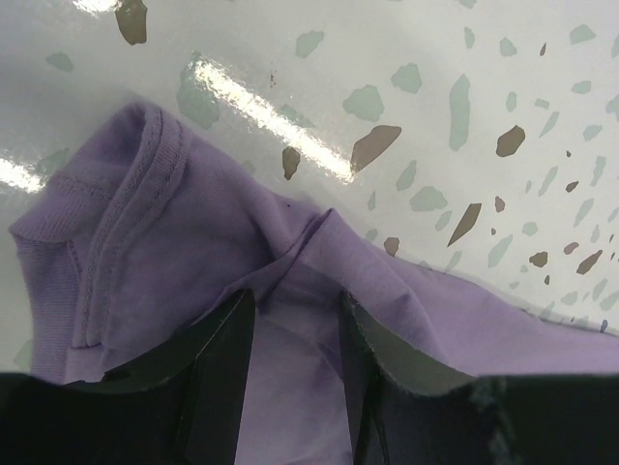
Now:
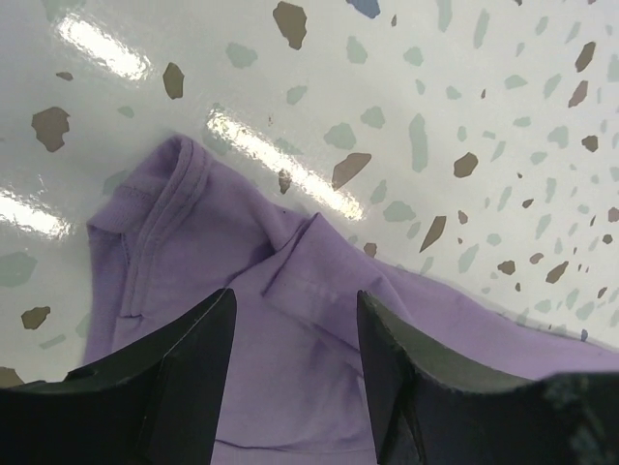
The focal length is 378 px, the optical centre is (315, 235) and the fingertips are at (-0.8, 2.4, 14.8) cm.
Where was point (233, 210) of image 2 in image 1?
[221, 207]
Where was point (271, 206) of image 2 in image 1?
[271, 199]
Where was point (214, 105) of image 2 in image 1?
[193, 55]
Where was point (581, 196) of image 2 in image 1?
out of view
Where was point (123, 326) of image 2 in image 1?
[77, 359]
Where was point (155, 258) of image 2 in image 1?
[115, 272]
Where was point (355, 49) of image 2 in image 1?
out of view
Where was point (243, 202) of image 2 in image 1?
[234, 197]
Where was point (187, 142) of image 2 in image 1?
[153, 114]
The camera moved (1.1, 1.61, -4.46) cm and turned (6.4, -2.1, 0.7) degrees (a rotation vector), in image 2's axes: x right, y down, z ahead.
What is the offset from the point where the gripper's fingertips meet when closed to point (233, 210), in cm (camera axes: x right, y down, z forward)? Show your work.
Same point in image 1: (221, 207)
Lens distortion: small
Without the rotation = (221, 207) rotated by (-6.4, 2.1, -0.7) degrees = (236, 250)
Disparity in y = 250 − 210 = 40 px
Pixels from centre = 250 − 235 = 15 px
Depth = (focal length × move down − pixels from centre × move ahead) ÷ disparity = (378 × 1.61 − 15 × (-4.46)) ÷ 40 = (608.58 − (-66.9)) ÷ 40 = 675.48 ÷ 40 = 16.9 cm
Right of the camera = (x − centre x) × depth ÷ focal length = (233 − 315) × 16.9 ÷ 378 = -3.7 cm
Down from the camera = (y − centre y) × depth ÷ focal length = (210 − 235) × 16.9 ÷ 378 = -1.1 cm
From the fingertips = (right, down, depth) − fingertips = (-3.7, -1.1, 16.9) − (-0.8, 2.4, 14.8) = (-2.9, -3.5, 2.1) cm
If I closed now, would that point be between the fingertips? no
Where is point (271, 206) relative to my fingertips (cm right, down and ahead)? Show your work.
Same point in image 1: (271, 199)
Lens distortion: small
Without the rotation = (271, 199) rotated by (-6.4, 2.1, -0.7) degrees = (285, 242)
Disparity in y = 242 − 206 = 36 px
Pixels from centre = 242 − 235 = 7 px
Depth = (focal length × move down − pixels from centre × move ahead) ÷ disparity = (378 × 1.61 − 7 × (-4.46)) ÷ 36 = (608.58 − (-31.22)) ÷ 36 = 639.8 ÷ 36 = 17.8 cm
Right of the camera = (x − centre x) × depth ÷ focal length = (271 − 315) × 17.8 ÷ 378 = -2.1 cm
Down from the camera = (y − centre y) × depth ÷ focal length = (206 − 235) × 17.8 ÷ 378 = -1.4 cm
From the fingertips = (right, down, depth) − fingertips = (-2.1, -1.4, 17.8) − (-0.8, 2.4, 14.8) = (-1.3, -3.8, 3.0) cm
If I closed now, would that point be between the fingertips? no
